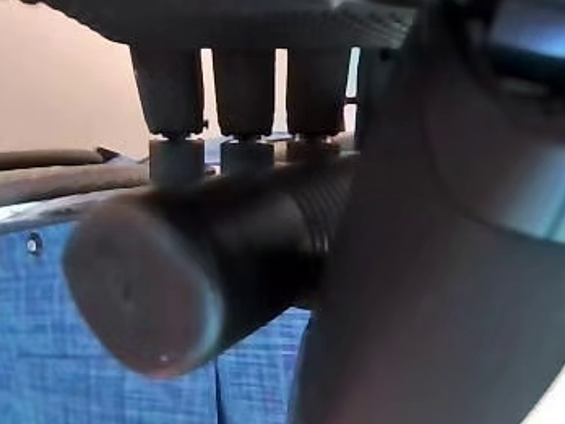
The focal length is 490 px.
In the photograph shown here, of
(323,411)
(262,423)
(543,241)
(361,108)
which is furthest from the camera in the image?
(262,423)

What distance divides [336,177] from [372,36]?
0.101 feet

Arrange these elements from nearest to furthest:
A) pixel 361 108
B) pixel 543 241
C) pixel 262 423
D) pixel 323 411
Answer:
1. pixel 543 241
2. pixel 323 411
3. pixel 361 108
4. pixel 262 423

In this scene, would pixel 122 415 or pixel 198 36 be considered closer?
pixel 198 36

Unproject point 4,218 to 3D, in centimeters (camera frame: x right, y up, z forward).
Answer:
(-14.5, -0.3, 25.6)

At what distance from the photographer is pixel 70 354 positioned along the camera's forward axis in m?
0.269

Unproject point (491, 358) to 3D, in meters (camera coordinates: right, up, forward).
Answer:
(0.026, -0.019, 0.063)

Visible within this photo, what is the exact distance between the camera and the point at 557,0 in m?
0.053

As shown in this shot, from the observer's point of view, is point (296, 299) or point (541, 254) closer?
point (541, 254)

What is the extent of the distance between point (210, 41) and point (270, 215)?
38 mm

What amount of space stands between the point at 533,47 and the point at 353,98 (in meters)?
0.093

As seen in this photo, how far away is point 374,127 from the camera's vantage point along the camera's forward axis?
66 millimetres

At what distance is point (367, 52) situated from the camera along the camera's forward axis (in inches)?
4.19

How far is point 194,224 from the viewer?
0.085 meters

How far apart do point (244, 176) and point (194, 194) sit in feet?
0.050

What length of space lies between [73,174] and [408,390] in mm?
240

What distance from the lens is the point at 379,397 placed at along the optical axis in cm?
7.0

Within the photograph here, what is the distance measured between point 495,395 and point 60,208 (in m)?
0.239

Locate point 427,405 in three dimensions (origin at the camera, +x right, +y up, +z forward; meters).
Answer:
(0.020, -0.026, 0.068)

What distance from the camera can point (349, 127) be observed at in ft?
0.508

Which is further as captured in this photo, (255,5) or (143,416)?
(143,416)

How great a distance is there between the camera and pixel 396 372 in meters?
0.067

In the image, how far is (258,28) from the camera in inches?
3.56
